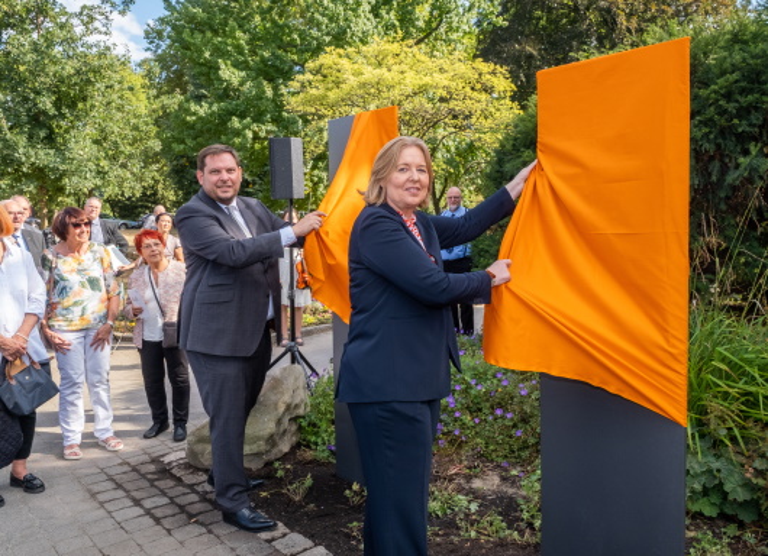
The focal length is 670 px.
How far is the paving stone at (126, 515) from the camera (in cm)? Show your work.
Endpoints: (114, 518), (142, 509)
Physical size ~ 20.0 cm
Size in pixels = sqrt((142 - 114)**2 + (518 - 509)**2) = 29 px
Depth = focal length * physical size / size in pixels = 670 * 20.0 / 29 = 462.1 cm
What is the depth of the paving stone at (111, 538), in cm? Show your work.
Endpoints: (97, 547), (121, 529)
Physical size ~ 18.5 cm
Size in pixels = sqrt((121 - 97)**2 + (547 - 529)**2) = 30 px
Depth = focal length * physical size / size in pixels = 670 * 18.5 / 30 = 413.2 cm
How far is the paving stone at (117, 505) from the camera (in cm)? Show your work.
Endpoints: (105, 509), (131, 500)
Physical size ~ 18.7 cm
Size in pixels = sqrt((131 - 105)**2 + (509 - 500)**2) = 28 px
Depth = focal length * physical size / size in pixels = 670 * 18.7 / 28 = 447.5 cm
